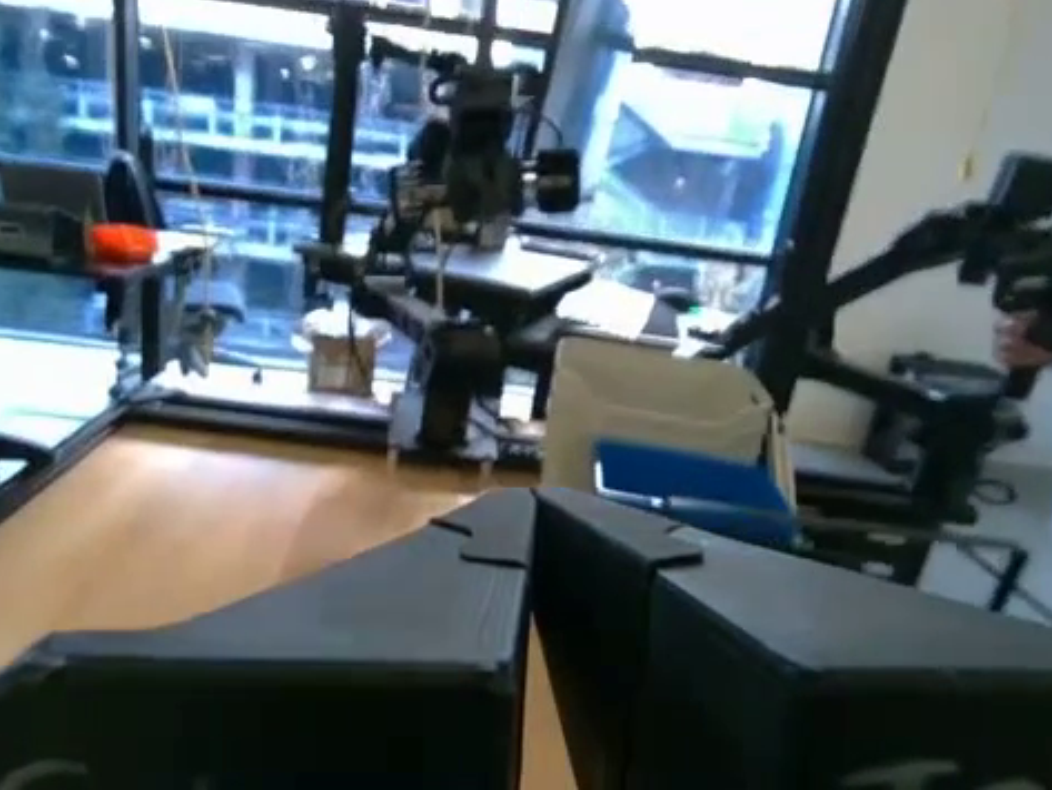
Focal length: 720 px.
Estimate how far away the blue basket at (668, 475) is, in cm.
60.9
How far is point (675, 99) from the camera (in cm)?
316.4
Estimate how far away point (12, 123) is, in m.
3.071
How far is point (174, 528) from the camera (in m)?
0.659
